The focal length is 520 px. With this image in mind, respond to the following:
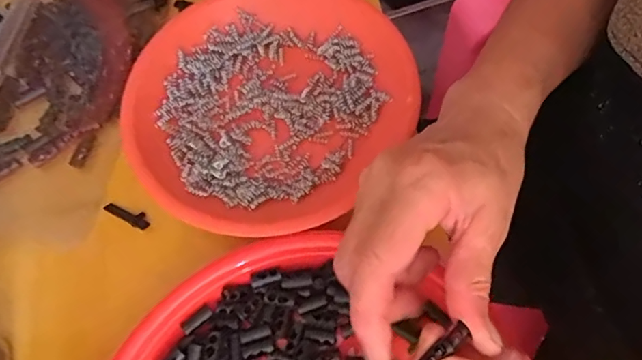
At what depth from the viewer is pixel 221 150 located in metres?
0.366

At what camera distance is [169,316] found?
31.5cm

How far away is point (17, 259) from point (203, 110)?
0.477 ft

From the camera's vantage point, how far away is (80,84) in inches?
15.34

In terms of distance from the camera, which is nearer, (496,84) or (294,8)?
(496,84)

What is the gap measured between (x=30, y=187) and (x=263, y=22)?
194 millimetres

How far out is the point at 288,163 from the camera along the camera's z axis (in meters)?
0.362

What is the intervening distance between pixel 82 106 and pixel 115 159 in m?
0.047

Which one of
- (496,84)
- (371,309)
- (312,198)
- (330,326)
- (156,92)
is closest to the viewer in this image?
(371,309)

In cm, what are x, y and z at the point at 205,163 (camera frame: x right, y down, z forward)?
(-7.6, -1.2, 36.1)

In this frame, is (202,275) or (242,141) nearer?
(202,275)

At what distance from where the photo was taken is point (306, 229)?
321mm

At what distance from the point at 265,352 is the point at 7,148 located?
0.738 ft

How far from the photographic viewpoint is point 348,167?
1.159 feet

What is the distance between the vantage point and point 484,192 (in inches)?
9.27

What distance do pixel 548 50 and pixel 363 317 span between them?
19.2 centimetres

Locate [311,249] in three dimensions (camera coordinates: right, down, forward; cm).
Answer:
(-0.5, 4.2, 32.2)

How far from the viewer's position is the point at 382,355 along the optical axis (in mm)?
220

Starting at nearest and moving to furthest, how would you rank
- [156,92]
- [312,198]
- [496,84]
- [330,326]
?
1. [496,84]
2. [330,326]
3. [312,198]
4. [156,92]

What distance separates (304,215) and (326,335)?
7.1 centimetres

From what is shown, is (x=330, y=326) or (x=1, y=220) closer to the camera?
(x=330, y=326)

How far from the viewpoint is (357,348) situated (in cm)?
31.3

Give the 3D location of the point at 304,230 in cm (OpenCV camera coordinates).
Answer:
(-0.9, 3.0, 32.1)
